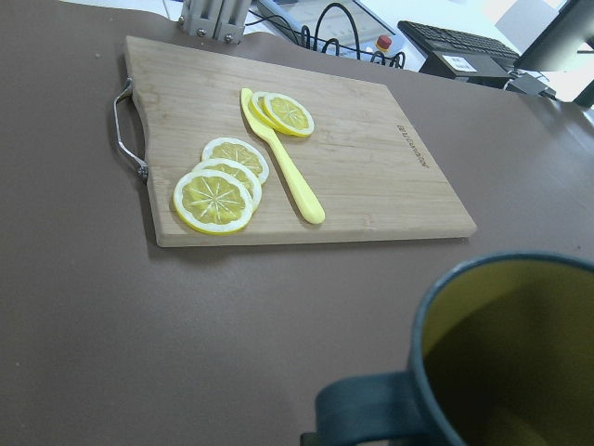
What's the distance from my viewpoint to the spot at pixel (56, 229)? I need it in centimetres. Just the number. 28.4
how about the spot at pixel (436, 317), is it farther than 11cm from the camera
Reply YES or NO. YES
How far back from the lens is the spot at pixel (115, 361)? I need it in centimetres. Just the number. 24.9
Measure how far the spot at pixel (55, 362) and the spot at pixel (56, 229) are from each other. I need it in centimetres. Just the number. 9.1
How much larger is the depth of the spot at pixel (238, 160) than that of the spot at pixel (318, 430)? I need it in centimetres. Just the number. 24.5
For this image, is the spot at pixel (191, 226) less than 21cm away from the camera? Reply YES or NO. NO
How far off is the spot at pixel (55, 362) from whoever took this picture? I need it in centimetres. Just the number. 23.6
